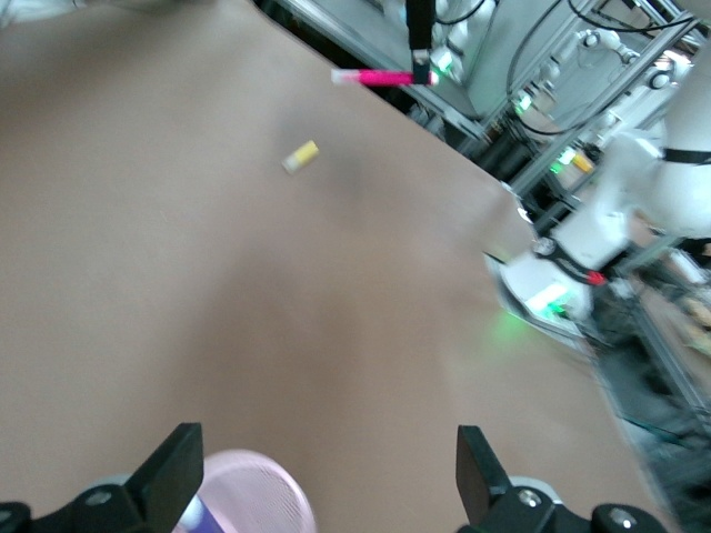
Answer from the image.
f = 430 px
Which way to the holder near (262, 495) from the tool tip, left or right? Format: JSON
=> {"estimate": "left"}
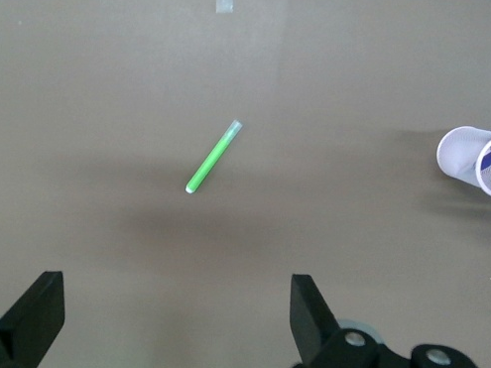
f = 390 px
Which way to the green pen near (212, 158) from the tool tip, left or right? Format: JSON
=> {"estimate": "right"}
